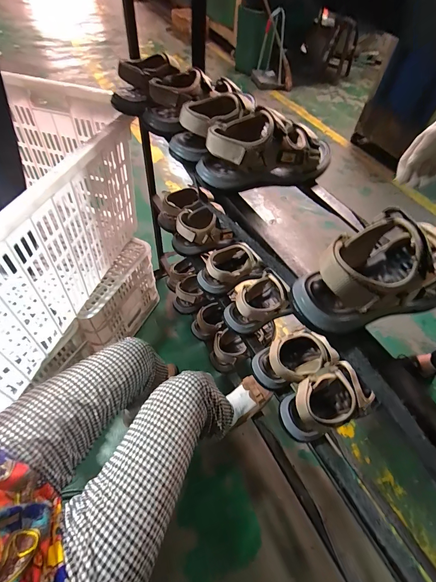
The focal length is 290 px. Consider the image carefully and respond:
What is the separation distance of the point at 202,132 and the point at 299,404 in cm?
52.5

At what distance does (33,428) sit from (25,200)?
0.357 metres

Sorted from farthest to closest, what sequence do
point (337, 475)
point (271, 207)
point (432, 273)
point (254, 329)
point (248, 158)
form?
point (271, 207), point (254, 329), point (337, 475), point (248, 158), point (432, 273)

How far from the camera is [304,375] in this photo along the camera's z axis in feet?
1.898

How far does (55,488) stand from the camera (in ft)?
1.358

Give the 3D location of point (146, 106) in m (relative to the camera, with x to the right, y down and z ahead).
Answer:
(-0.158, -0.403, 0.652)

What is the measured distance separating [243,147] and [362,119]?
1.956m

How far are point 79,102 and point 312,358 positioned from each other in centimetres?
88.1

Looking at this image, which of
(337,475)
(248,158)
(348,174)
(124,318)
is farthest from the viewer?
(348,174)

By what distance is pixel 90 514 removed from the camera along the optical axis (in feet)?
1.190

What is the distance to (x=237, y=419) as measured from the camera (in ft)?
2.774

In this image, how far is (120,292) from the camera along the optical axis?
3.050ft

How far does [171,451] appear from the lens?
16.51 inches

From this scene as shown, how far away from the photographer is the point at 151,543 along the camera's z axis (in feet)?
1.182

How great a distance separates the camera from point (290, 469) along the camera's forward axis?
0.798 m

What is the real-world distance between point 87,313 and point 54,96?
0.589m

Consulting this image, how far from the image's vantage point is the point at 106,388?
0.505 m

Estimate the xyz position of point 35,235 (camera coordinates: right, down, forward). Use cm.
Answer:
(-34.8, -10.6, 56.4)

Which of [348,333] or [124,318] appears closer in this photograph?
[348,333]

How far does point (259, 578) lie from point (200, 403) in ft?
2.339

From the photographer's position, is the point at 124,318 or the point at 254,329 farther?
the point at 124,318

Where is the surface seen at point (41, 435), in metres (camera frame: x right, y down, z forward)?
(-0.258, 0.211, 0.426)

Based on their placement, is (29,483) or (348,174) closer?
(29,483)
